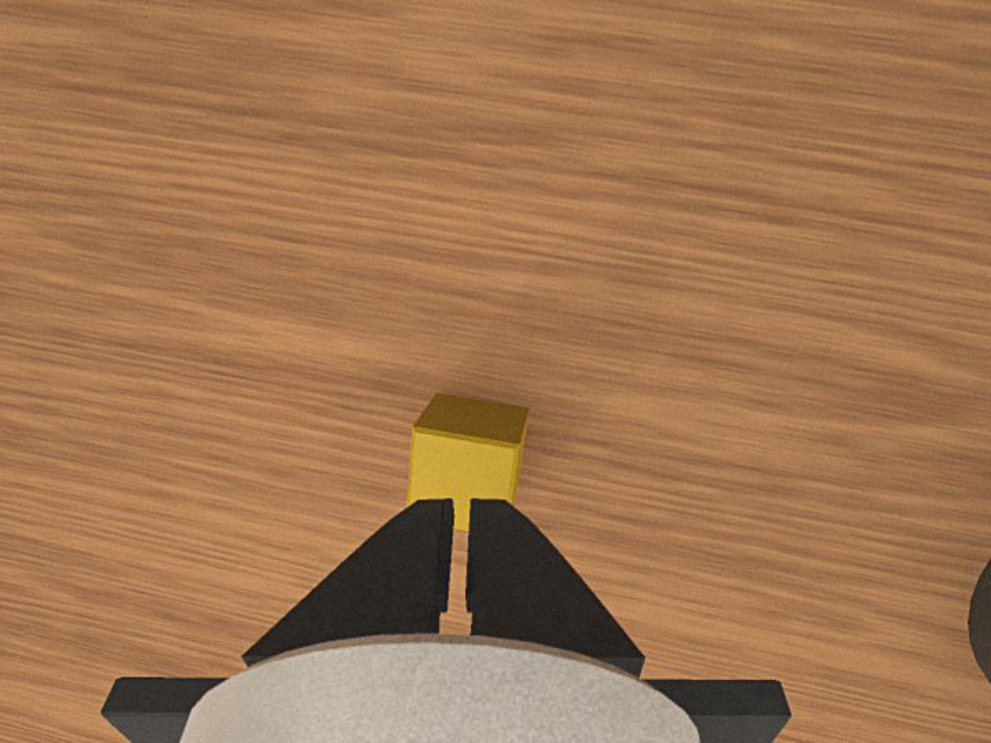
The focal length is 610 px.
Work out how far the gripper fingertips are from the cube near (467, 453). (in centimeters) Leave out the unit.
5.0
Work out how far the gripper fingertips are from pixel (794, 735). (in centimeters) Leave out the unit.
19.9
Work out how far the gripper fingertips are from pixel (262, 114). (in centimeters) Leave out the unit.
14.6
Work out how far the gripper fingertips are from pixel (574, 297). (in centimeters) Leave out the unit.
9.0
